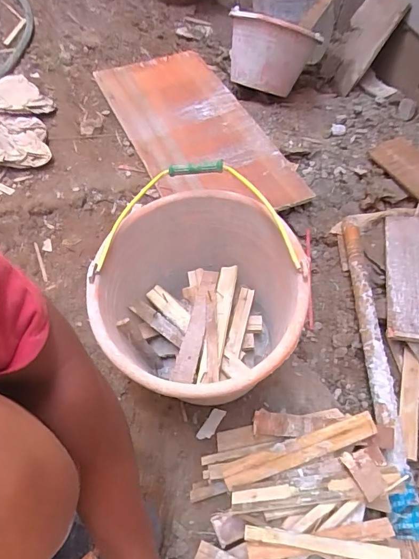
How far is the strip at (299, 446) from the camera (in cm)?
58.9
